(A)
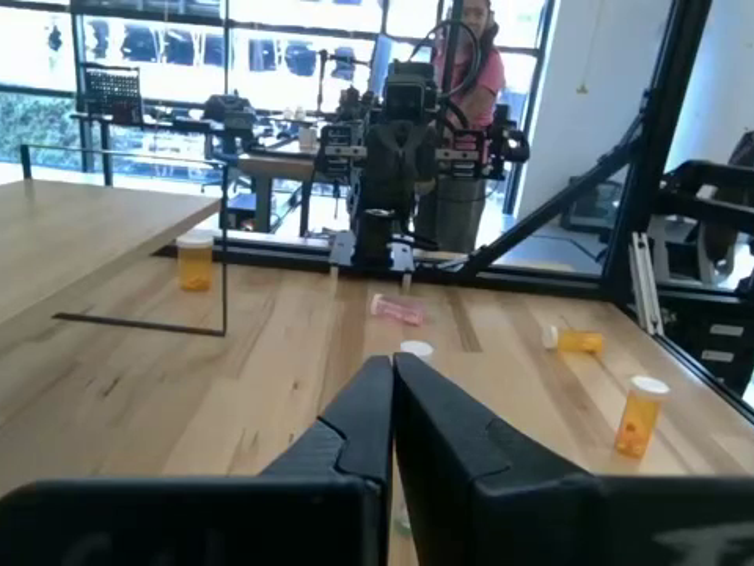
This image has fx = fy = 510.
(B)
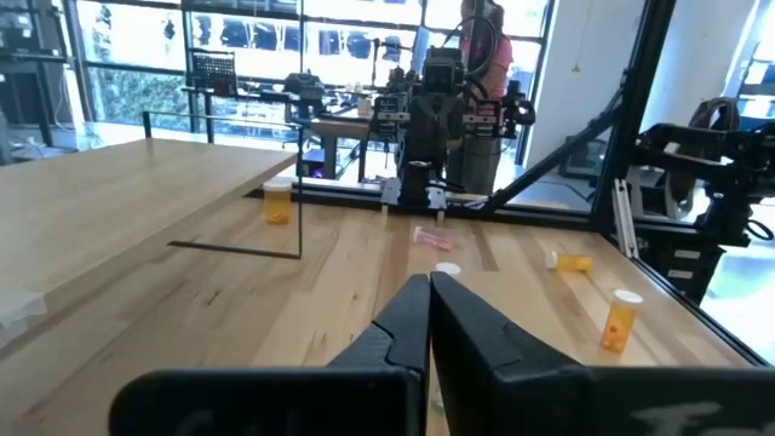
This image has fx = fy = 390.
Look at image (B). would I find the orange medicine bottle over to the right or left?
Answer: right
